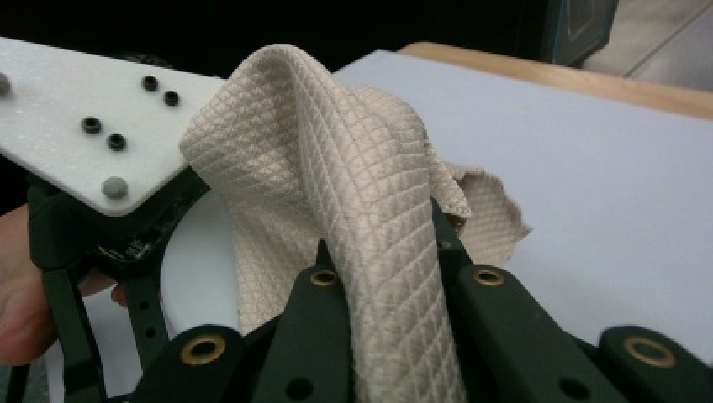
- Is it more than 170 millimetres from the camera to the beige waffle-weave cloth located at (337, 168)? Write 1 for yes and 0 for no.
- 0
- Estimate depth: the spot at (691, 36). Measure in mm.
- 1739 millimetres
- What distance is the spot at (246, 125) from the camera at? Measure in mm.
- 104 millimetres
